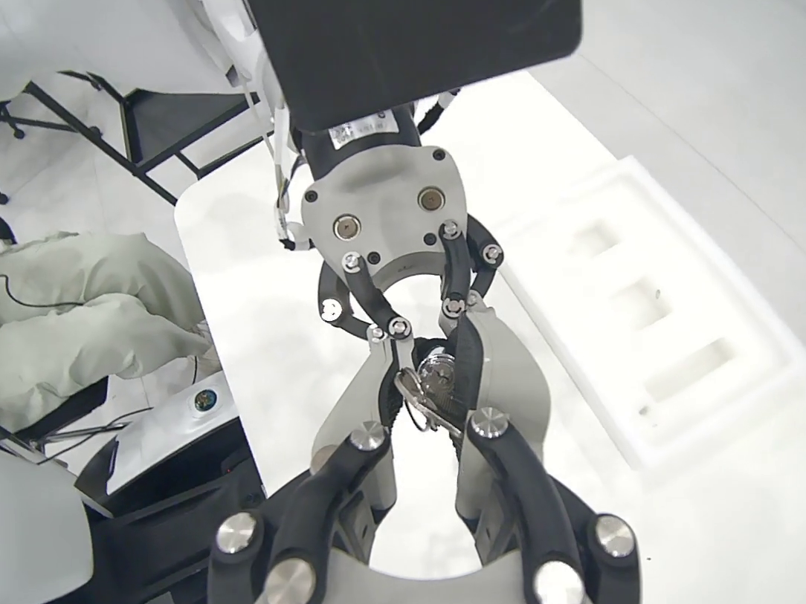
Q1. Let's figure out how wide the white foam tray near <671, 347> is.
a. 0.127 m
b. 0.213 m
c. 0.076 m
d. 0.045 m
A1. b.

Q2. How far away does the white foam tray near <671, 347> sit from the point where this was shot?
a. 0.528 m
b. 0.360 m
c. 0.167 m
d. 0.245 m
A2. b.

